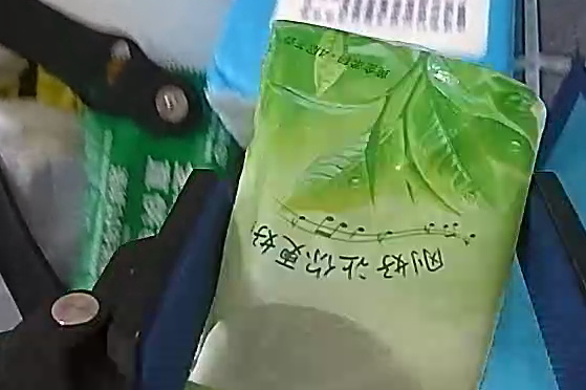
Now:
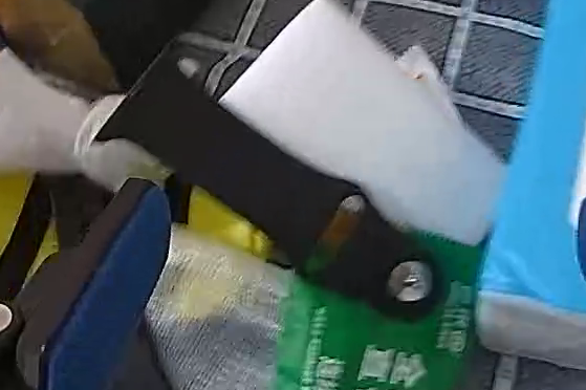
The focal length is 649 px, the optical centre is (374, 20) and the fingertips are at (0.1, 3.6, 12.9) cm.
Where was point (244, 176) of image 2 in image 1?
[51, 44]
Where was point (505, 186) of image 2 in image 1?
[225, 16]
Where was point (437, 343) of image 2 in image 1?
[206, 156]
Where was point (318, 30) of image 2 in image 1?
out of view
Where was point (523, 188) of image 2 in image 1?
[237, 15]
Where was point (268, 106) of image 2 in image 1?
out of view
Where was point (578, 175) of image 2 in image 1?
[278, 0]
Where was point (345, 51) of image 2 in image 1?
out of view
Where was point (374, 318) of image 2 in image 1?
[150, 136]
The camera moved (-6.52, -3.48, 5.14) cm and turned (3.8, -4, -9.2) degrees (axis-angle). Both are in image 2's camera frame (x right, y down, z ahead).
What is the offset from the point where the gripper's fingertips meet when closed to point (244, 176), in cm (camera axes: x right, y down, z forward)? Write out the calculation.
Same point in image 1: (51, 44)
Lens distortion: too large to triangulate
Depth ≈ 15.2 cm
Right of the camera ≈ -3.1 cm
Down from the camera ≈ 3.8 cm
From the fingertips = (right, down, depth) - fingertips = (-3.1, 3.8, 15.2) - (0.1, 3.6, 12.9) = (-3.2, 0.2, 2.3) cm
Between the fingers? no
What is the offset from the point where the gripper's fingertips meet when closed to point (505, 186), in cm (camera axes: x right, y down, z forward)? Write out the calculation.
Same point in image 1: (225, 16)
Lens distortion: small
Without the rotation = (225, 16) rotated by (-3.8, 4, 9.2) degrees = (271, 39)
Shift in x = 271 - 505 = -234 px
Pixels from centre = 271 - 374 = -103 px
Depth = (focal length * move right - pixels from centre * move ahead) / shift = (649 * (-6.52) - (-103) * 5.14) / (-234) = (-4231.48 - (-529.42)) / (-234) = -3702.06 / (-234) = 15.8 cm
Right of the camera ≈ 3.3 cm
Down from the camera ≈ 4.2 cm
From the fingertips = (right, down, depth) - fingertips = (3.3, 4.2, 15.8) - (0.1, 3.6, 12.9) = (3.2, 0.6, 2.9) cm
Between the fingers? no
